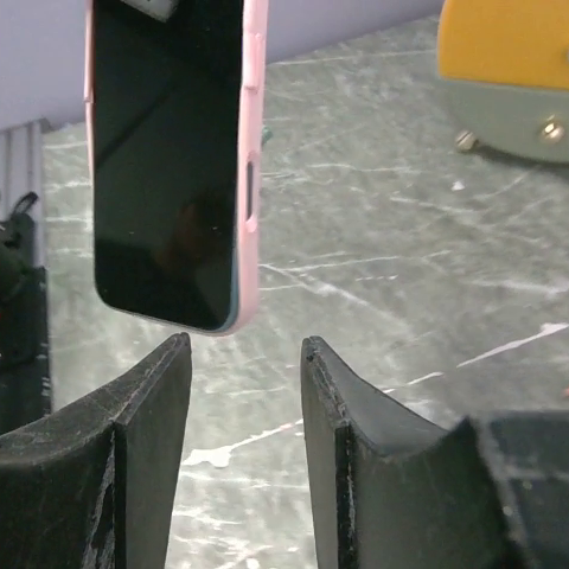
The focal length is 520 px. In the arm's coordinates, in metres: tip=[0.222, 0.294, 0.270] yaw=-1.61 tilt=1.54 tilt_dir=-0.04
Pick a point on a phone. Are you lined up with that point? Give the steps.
Phone: at (164, 167)
Where the gripper would land if lowered straight down: (312, 542)
Offset right in the image ~ -0.030 m
Offset up in the image ~ 0.069 m
Image right, in the arm's axes = (cos(yaw), sin(yaw)) = (cos(-1.61), sin(-1.61)) = (-0.039, -0.999)
Image up, in the arm's axes = (-sin(yaw), cos(yaw)) = (0.999, -0.039)
Move = offset right * image right + offset up * image up = -0.030 * (-0.039, -0.999) + 0.069 * (0.999, -0.039) = (0.070, 0.027) m
New position = tip + move = (0.222, 0.294) + (0.070, 0.027) = (0.292, 0.321) m
Distance to move = sqrt(0.070**2 + 0.027**2) = 0.075 m
Lined up (within 0.02 m)? 0.075 >= 0.02, so no
